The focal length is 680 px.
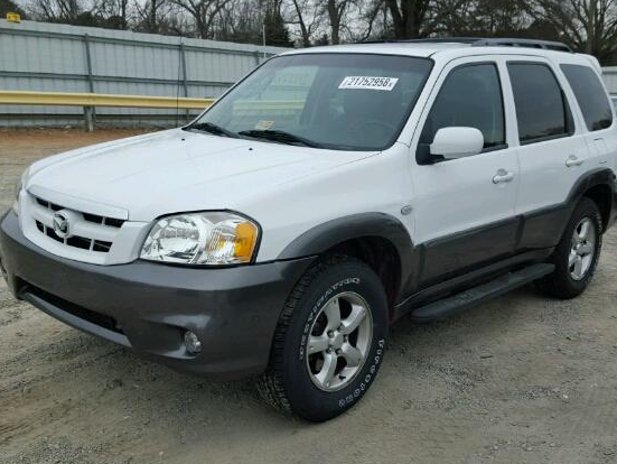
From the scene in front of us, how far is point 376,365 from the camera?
3569mm

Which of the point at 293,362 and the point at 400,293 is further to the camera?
the point at 400,293

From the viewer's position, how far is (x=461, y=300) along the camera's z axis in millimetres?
4083

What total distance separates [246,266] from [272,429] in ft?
3.05

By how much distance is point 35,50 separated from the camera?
17.3 m

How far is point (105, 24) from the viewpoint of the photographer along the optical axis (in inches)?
1828

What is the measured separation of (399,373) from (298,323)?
3.72 ft

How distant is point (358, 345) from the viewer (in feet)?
11.4

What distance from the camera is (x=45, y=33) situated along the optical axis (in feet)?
57.3

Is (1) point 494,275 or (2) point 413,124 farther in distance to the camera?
(1) point 494,275

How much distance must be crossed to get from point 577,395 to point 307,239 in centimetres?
185

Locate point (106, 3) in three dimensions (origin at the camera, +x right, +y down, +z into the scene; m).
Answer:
(-14.11, -15.95, 48.07)

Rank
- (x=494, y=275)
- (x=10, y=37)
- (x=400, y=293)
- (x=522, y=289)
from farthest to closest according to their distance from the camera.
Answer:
1. (x=10, y=37)
2. (x=522, y=289)
3. (x=494, y=275)
4. (x=400, y=293)

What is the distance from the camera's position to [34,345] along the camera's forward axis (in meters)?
4.08

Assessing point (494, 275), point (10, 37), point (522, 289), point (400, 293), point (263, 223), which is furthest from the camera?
point (10, 37)

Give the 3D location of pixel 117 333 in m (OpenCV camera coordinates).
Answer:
(-0.84, 0.45, 3.02)

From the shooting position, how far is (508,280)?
4512mm

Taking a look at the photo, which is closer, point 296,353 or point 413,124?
point 296,353

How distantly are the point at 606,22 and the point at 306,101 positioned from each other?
150 ft

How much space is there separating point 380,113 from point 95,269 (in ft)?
5.79

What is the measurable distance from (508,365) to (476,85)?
1708 millimetres

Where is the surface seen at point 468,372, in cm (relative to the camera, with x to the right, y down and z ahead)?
(93, 82, 397)

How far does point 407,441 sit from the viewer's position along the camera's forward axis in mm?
3219
